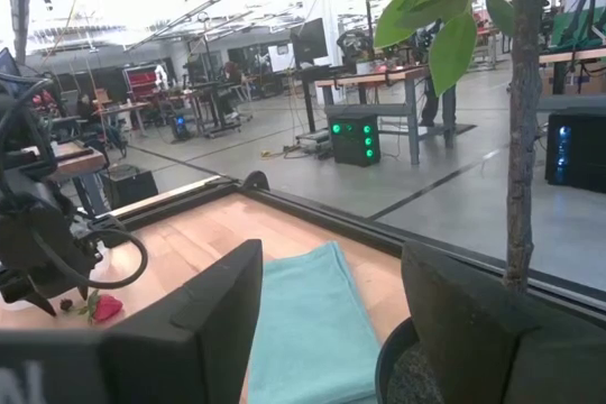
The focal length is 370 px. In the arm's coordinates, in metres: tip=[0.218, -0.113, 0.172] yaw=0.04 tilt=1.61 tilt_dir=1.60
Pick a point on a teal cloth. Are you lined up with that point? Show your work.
Teal cloth: pixel (315, 346)
Spot straight below the gripper: below the image
Offset right in the image ≈ -0.031 m
Offset up in the image ≈ 0.174 m
Image right, in the arm's axes = (cos(yaw), sin(yaw)) = (cos(0.04), sin(0.04)) = (0.999, 0.040)
Image up, in the arm's axes = (-sin(yaw), cos(yaw)) = (-0.040, 0.999)
Move = offset right · image right + offset up · image up = -0.031 · (0.999, 0.040) + 0.174 · (-0.040, 0.999) = (-0.038, 0.173) m
Goal = tip + move = (0.218, -0.113) + (-0.038, 0.173) = (0.180, 0.060) m
Length of the move = √((-0.038)² + 0.173²) = 0.177 m
Lined up (within 0.02 m)? 0.177 ≥ 0.02, so no
